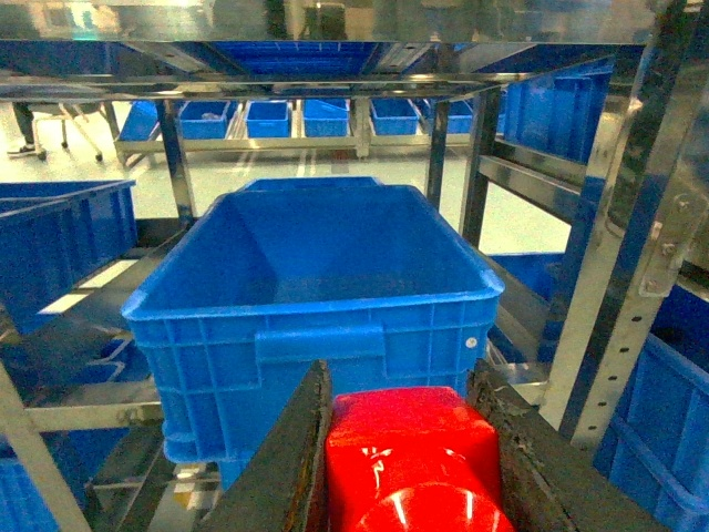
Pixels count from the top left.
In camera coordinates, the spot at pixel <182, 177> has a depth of 1094 mm.
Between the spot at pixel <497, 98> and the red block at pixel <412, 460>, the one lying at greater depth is the spot at pixel <497, 98>.
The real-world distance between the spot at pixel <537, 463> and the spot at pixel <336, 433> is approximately 33 mm.
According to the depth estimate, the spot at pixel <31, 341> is 543 mm from the camera.
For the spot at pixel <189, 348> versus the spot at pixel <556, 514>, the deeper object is the spot at pixel <189, 348>.
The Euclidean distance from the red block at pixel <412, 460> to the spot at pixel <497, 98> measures 1089 mm.
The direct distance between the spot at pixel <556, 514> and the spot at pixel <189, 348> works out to 344 mm.
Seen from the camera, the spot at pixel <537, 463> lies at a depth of 70 mm.
